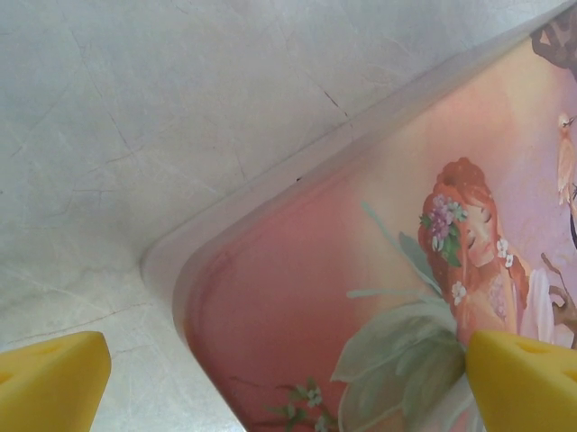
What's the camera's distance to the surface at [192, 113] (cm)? 14.5
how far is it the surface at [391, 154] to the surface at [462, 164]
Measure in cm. 2.5
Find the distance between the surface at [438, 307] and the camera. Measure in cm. 8.8
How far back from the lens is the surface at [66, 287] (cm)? 12.3
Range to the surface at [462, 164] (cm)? 9.2
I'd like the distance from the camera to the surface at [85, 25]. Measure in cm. 12.7
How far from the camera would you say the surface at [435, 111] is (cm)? 8.9
